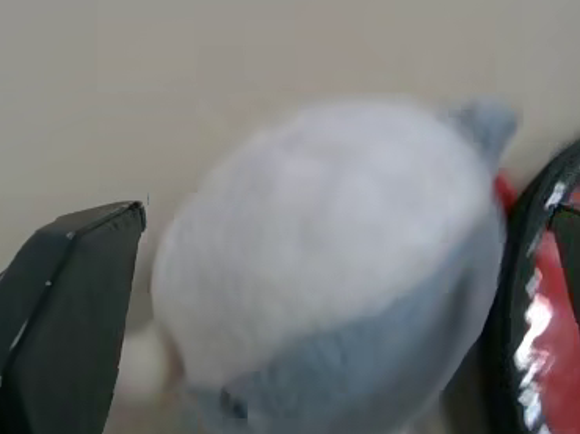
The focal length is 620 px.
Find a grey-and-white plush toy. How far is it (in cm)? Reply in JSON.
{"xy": [329, 246], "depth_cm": 11.0}
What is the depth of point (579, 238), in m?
0.098
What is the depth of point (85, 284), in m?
0.077
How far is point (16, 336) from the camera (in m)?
0.063
